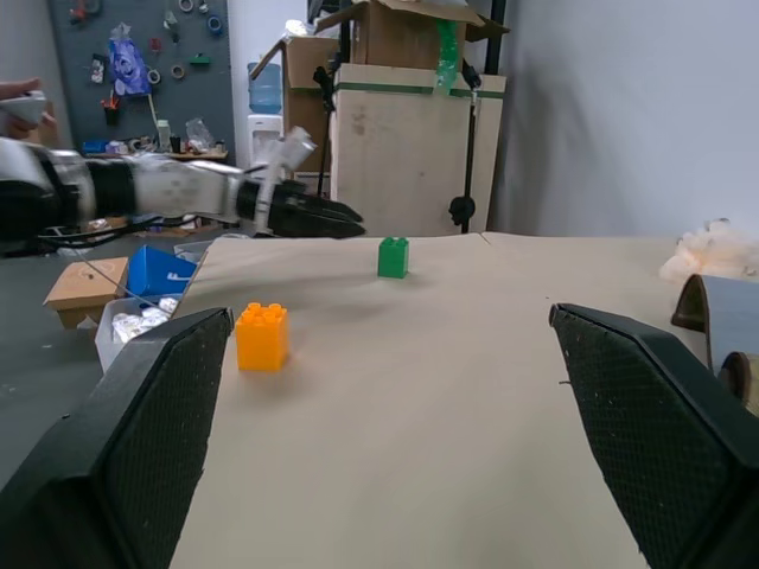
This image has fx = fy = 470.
For the orange-yellow cube at column 262, row 331, the width is 36 mm.
Comparing the green cube at column 394, row 249 and the orange-yellow cube at column 262, row 331, the more distant object is the green cube.
The real width of the green cube at column 394, row 249 is roughly 34 mm.
